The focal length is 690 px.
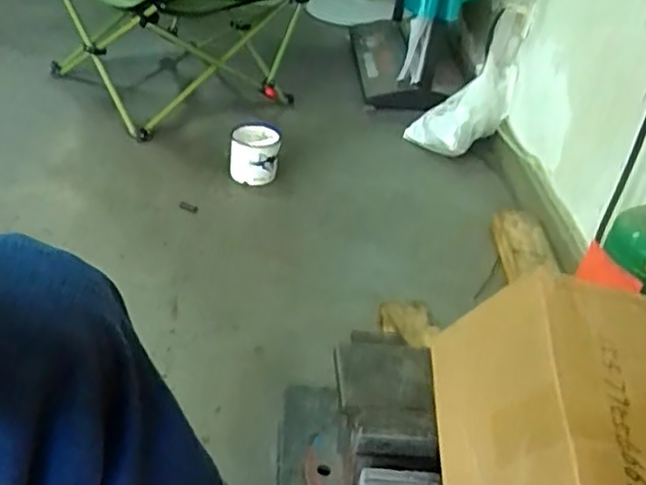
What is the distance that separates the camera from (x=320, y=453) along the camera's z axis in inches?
35.72

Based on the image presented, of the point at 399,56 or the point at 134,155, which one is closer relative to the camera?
the point at 134,155

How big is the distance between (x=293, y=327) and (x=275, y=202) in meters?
0.417

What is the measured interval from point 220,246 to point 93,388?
1050 millimetres

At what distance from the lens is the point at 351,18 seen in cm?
265.2

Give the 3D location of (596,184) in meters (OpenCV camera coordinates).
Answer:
(0.509, -0.109, 1.378)

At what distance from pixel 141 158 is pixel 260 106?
1.444 ft

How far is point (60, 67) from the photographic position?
1.766m

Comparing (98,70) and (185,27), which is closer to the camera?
(98,70)

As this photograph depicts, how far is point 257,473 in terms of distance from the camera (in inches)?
33.39

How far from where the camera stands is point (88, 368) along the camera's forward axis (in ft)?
1.095

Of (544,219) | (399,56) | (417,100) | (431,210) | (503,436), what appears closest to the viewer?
(503,436)

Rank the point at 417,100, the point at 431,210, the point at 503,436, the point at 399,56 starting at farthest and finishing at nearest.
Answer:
the point at 399,56, the point at 417,100, the point at 431,210, the point at 503,436

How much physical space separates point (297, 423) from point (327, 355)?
0.146 metres

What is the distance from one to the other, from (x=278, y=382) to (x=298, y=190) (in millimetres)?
595

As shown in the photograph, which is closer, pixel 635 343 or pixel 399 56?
pixel 635 343

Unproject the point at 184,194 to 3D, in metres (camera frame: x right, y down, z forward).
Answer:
(-0.282, -0.097, 1.377)

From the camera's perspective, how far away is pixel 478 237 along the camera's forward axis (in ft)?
5.157

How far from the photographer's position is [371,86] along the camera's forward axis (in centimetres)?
206.6

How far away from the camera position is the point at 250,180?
1477 mm

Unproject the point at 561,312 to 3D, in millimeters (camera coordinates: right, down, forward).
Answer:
(197, 59, 611)

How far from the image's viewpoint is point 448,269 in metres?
1.543

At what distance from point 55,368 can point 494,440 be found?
1.405ft
